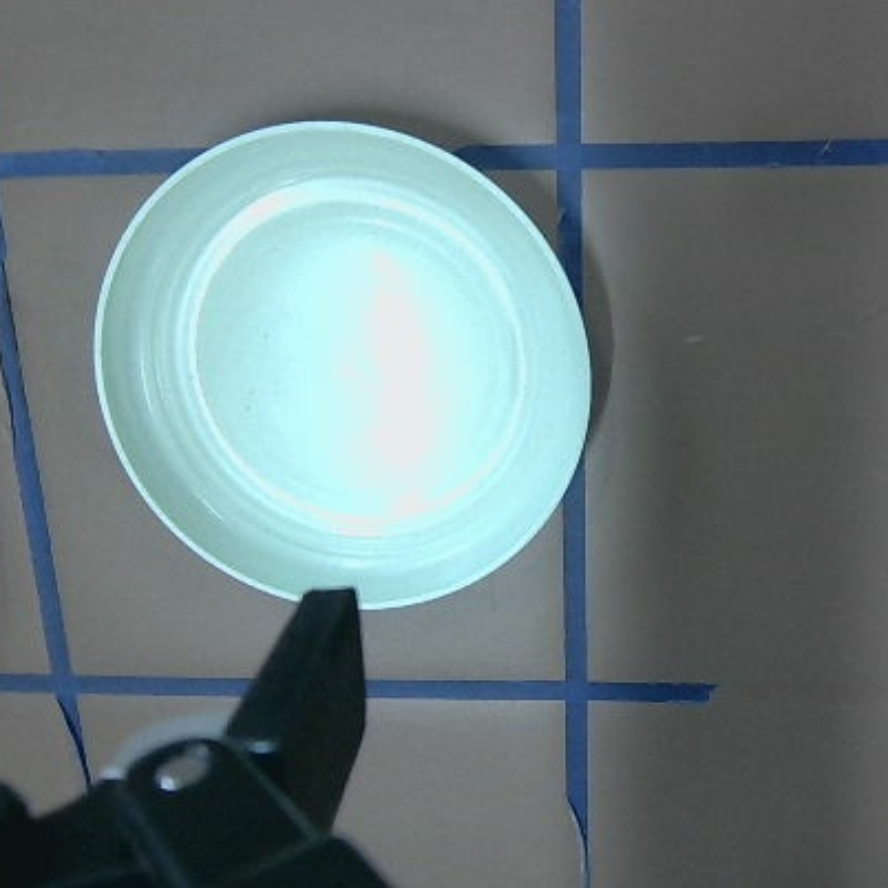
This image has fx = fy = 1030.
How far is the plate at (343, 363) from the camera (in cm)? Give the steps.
Physical size ≈ 19.6 cm
Edges: (96, 364), (588, 364)
Apparent size = 588 − 96 = 492 px
Depth = focal length × physical size ÷ apparent size = 1030 × 19.6 ÷ 492 = 41.0 cm
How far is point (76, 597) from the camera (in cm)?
46.4
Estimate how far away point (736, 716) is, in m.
0.465
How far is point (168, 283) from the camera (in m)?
0.411
